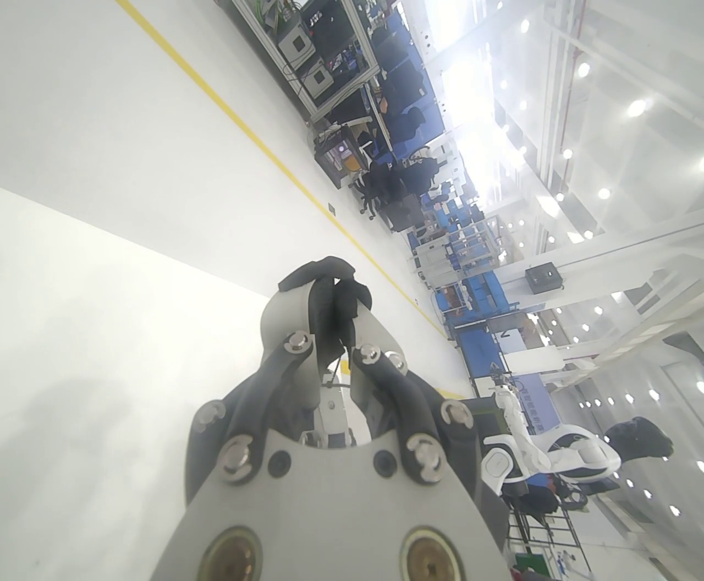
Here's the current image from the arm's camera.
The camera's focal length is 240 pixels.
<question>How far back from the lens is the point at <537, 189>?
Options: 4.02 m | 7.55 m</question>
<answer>7.55 m</answer>
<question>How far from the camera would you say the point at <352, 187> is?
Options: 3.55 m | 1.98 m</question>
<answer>3.55 m</answer>
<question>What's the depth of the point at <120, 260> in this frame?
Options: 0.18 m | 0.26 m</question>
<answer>0.26 m</answer>
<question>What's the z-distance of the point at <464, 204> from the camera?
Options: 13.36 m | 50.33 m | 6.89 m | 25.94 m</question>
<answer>6.89 m</answer>
